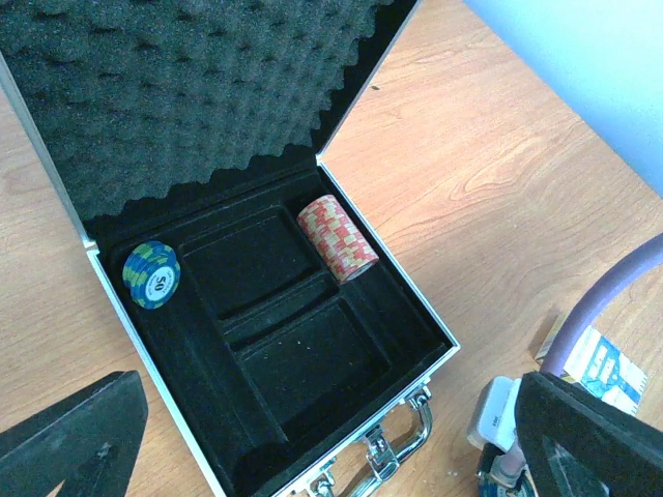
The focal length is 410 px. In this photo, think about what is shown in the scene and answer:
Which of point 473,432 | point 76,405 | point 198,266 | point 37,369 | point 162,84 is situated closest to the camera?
point 76,405

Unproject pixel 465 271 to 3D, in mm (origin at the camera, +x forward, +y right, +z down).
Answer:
(405, 138, 21)

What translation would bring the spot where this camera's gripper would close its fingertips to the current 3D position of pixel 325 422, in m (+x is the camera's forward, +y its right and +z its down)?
(0.187, -0.002, 0.086)

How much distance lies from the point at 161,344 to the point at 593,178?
564mm

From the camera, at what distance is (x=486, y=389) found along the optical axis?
0.793ft

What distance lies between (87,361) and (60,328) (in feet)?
0.10

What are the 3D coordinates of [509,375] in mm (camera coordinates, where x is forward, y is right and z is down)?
(364, 164, 113)

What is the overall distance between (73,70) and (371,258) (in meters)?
0.23

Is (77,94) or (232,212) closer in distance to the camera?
(77,94)

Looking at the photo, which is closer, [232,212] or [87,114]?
[87,114]

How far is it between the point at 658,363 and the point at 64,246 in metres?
0.57

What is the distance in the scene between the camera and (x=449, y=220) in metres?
0.43

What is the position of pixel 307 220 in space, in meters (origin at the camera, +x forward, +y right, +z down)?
(0.340, -0.017, -0.026)

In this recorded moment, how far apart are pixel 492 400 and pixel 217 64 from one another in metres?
0.24

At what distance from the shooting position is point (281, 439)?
0.27m

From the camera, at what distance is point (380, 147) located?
453mm

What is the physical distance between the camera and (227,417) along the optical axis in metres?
0.27

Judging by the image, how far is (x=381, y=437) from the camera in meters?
0.28

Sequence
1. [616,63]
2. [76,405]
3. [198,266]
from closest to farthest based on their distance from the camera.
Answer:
[76,405] → [198,266] → [616,63]

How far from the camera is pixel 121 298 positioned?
27.7 centimetres

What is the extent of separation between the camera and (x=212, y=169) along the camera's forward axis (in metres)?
0.31

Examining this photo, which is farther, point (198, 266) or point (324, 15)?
point (198, 266)

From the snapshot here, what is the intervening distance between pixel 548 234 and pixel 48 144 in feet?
1.56

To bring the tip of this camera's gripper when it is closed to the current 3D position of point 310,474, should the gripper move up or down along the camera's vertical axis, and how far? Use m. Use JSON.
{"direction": "down", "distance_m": 0.106}

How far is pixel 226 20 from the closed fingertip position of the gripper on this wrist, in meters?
0.17

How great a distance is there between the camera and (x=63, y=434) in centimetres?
6.8

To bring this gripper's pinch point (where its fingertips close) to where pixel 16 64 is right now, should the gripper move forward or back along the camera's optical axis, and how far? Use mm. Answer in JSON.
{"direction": "forward", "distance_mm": 51}
